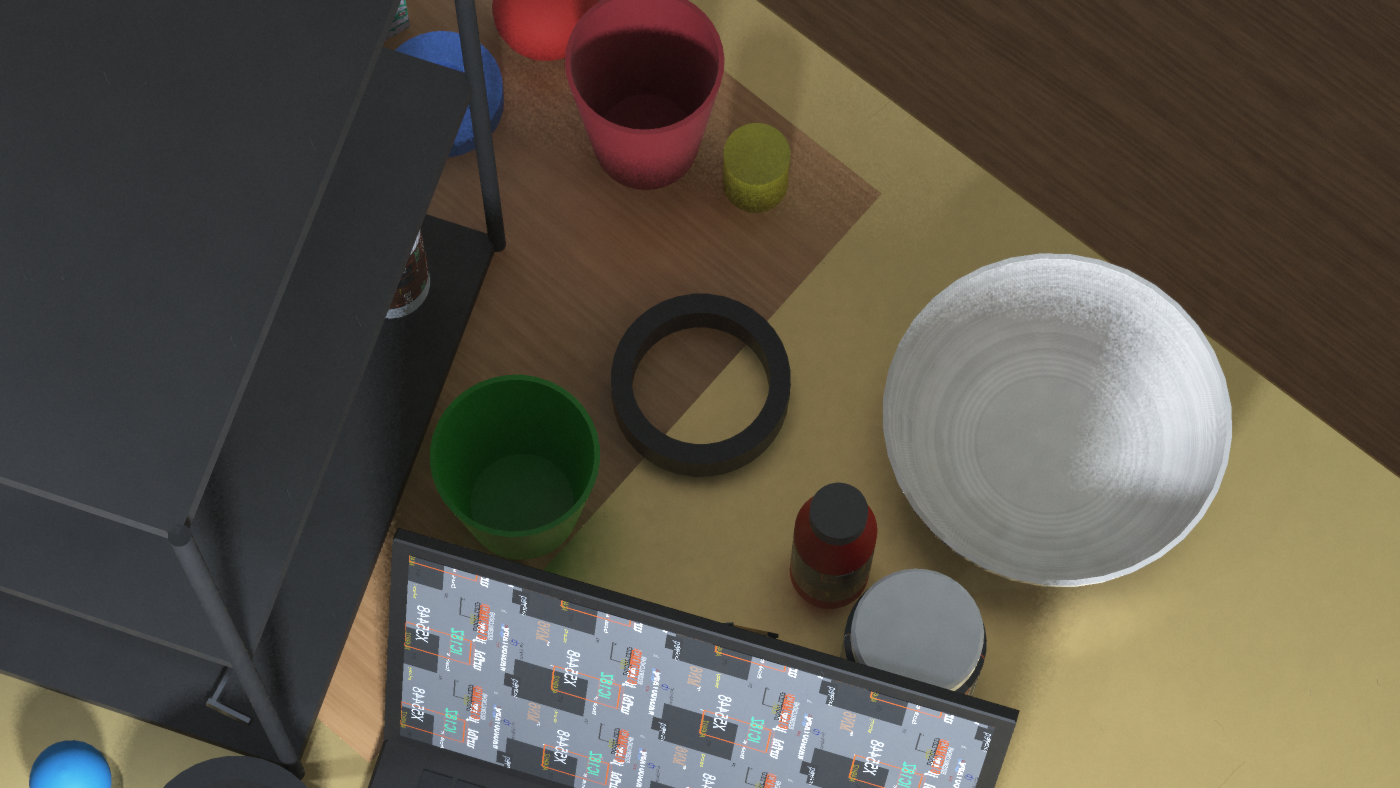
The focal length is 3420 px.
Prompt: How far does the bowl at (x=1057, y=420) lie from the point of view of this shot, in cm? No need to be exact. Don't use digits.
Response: one hundred eighty-nine centimetres

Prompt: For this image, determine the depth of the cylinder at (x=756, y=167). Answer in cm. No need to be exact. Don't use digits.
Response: one hundred eighty-nine centimetres

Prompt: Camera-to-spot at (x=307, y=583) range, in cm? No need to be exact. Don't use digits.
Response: one hundred eighty-four centimetres

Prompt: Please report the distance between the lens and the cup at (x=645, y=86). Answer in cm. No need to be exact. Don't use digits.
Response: one hundred ninety-four centimetres

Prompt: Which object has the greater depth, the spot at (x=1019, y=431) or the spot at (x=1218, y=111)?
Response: the spot at (x=1218, y=111)

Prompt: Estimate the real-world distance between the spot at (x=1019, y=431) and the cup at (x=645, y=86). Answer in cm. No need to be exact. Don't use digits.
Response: twenty-nine centimetres

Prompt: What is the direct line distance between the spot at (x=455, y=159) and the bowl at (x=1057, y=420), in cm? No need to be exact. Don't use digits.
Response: thirty-seven centimetres

